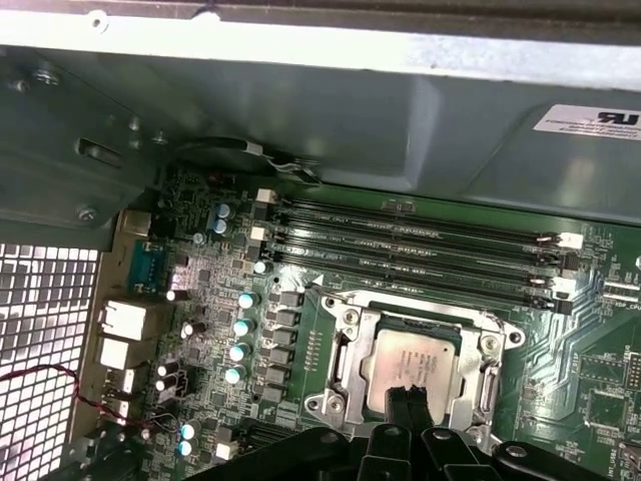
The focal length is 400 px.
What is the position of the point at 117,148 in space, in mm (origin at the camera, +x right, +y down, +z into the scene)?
(-83, -41, 162)

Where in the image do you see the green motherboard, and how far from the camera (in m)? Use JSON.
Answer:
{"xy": [591, 381], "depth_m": 0.187}

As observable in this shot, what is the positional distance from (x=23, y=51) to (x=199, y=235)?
128mm

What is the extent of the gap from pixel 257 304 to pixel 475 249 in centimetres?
11.8

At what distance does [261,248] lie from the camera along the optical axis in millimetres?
207

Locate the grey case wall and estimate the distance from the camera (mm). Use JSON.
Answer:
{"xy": [299, 109], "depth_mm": 128}

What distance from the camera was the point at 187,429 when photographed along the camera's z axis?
216mm

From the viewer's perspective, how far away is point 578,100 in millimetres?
85

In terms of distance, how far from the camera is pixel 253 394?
0.716 feet

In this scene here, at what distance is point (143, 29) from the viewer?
0.074 meters

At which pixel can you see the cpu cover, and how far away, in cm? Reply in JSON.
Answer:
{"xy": [349, 352], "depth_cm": 20.1}

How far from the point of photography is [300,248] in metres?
0.216

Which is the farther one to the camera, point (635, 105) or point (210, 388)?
point (210, 388)

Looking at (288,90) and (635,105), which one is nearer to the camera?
(635,105)

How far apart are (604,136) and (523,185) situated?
0.060m

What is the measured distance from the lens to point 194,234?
0.228 meters

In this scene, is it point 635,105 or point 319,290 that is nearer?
point 635,105

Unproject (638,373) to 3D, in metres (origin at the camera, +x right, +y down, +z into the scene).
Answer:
(0.150, 0.059, 0.184)

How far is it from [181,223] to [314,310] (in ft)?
0.306

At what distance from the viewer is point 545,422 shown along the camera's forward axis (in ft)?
0.623
